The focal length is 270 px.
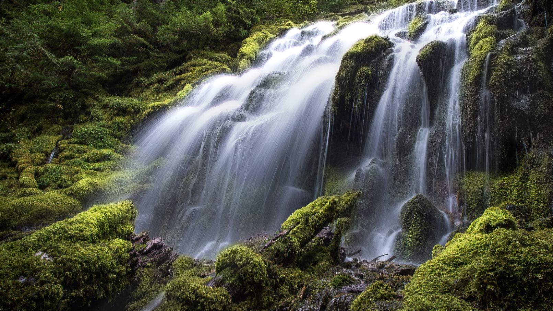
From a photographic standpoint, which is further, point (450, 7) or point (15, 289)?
point (450, 7)

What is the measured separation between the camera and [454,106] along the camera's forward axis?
20.0 feet

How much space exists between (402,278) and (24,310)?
376 cm

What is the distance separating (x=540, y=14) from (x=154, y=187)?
37.0ft

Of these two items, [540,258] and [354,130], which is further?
[354,130]

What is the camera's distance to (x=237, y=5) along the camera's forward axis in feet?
49.3

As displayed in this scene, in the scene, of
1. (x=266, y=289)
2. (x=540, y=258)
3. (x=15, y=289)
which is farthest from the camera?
(x=266, y=289)

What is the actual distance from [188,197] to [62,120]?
20.3ft

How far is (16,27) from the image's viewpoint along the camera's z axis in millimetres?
9970

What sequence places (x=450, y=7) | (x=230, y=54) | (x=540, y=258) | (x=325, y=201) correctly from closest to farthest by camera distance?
1. (x=540, y=258)
2. (x=325, y=201)
3. (x=450, y=7)
4. (x=230, y=54)

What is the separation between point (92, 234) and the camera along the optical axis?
3.74 m

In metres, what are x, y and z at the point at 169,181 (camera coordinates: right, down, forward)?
(-3.39, 0.81, 8.87)

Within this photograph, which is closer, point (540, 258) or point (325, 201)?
point (540, 258)

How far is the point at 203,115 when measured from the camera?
10.5m

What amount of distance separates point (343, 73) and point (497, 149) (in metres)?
4.45

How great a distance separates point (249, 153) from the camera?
8.86 meters

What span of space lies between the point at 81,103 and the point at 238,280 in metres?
11.3

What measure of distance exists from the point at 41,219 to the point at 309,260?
5.63 m

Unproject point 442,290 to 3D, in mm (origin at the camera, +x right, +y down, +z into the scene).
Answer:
(1364, 1104, 2122)

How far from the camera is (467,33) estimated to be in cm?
713

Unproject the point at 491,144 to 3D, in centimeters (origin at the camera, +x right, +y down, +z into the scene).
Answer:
(451, -22, 524)

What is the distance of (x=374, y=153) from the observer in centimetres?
779

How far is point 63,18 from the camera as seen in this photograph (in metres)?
11.4
